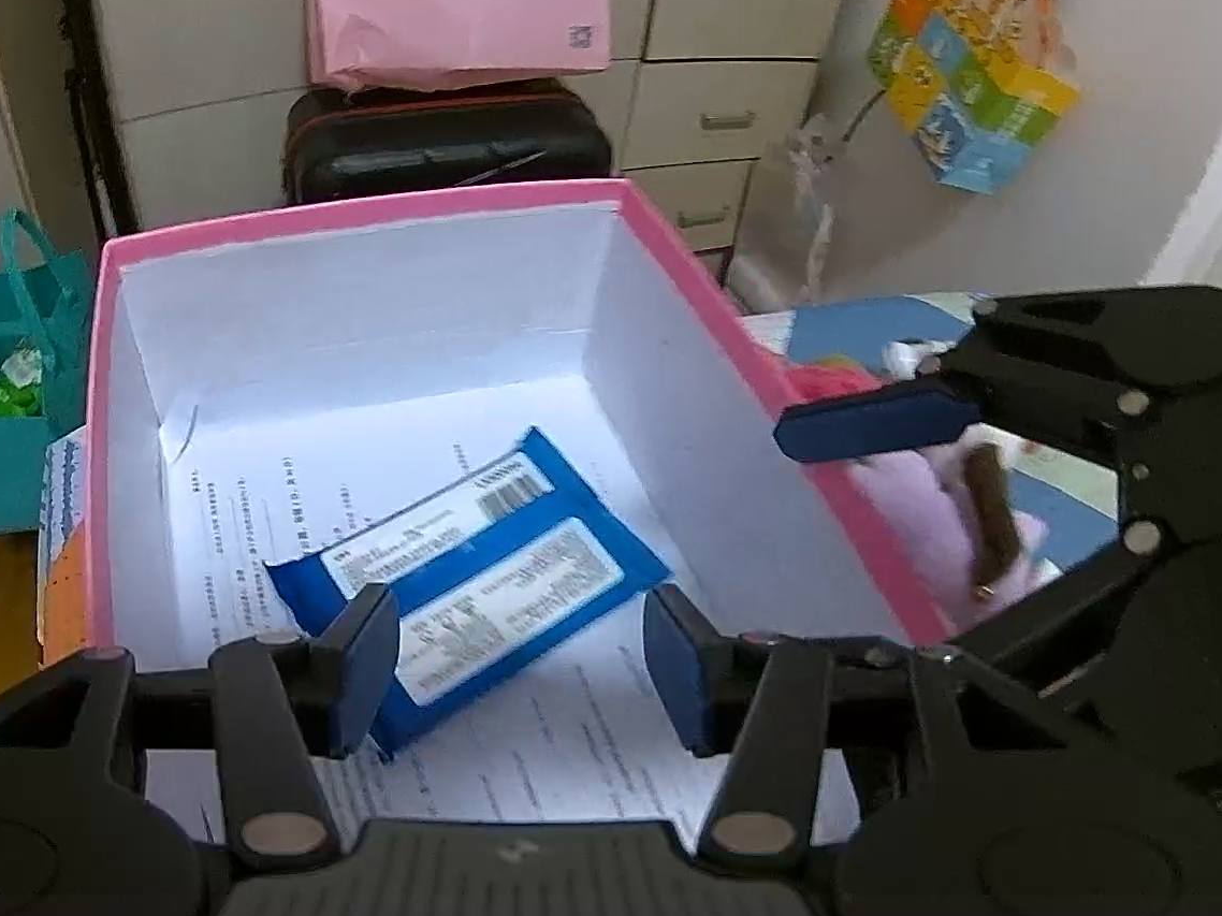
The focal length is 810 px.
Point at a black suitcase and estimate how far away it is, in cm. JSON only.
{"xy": [375, 142], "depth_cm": 79.0}
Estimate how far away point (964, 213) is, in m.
0.946
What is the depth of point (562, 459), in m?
0.327
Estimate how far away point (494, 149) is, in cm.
81.5
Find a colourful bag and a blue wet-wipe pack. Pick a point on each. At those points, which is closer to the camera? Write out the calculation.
Colourful bag: at (947, 59), depth ~ 79.0 cm
Blue wet-wipe pack: at (512, 558), depth ~ 29.3 cm
Depths: 29.3 < 79.0
Closer: blue wet-wipe pack
